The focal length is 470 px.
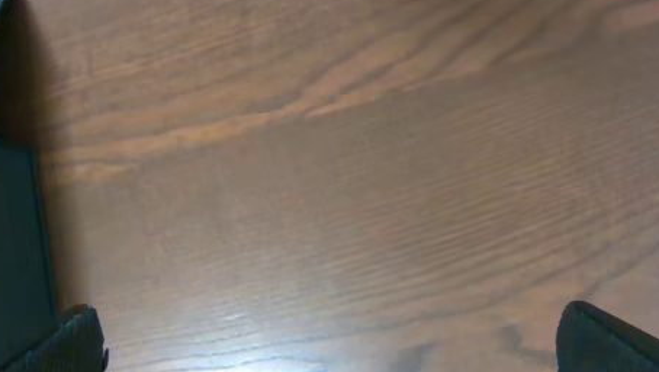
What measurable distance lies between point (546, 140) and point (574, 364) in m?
0.274

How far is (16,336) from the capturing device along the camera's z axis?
1.077ft

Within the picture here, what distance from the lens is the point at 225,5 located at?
37.6 cm

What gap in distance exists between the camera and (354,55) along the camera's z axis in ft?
1.175

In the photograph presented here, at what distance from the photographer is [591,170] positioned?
32.9cm

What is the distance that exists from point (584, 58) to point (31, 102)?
1.445 ft

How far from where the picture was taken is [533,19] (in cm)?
34.3

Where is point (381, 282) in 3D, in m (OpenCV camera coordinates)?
(0.037, 0.069, 0.340)

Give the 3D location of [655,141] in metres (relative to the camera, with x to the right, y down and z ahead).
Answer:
(0.225, -0.031, 0.325)

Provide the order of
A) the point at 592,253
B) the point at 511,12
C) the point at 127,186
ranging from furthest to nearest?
1. the point at 127,186
2. the point at 511,12
3. the point at 592,253

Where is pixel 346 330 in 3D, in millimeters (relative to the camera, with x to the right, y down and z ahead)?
(12, 103, 340)

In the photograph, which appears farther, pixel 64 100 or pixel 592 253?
pixel 64 100

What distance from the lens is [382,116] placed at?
1.152ft

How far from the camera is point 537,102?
0.337m

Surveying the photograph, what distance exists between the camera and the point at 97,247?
1.218 ft

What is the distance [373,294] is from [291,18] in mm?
221

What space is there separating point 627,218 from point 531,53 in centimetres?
13.3

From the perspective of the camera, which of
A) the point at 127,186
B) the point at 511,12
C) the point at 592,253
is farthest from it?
the point at 127,186

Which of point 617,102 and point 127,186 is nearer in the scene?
point 617,102

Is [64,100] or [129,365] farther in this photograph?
[64,100]

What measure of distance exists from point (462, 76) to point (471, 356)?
7.82 inches

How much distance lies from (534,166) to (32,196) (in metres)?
0.385

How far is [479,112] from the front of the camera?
342 mm
